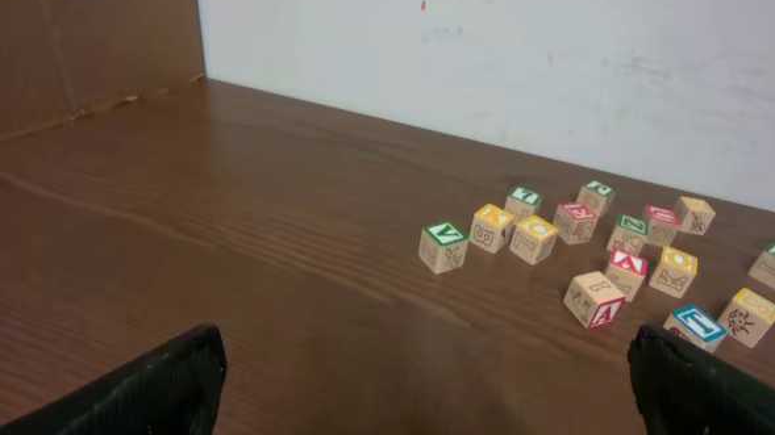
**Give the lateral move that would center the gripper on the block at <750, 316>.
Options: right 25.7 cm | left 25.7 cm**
right 25.7 cm

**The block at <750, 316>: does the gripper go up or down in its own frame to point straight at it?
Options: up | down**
down

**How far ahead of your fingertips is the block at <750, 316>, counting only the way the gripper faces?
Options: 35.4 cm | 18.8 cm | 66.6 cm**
18.8 cm

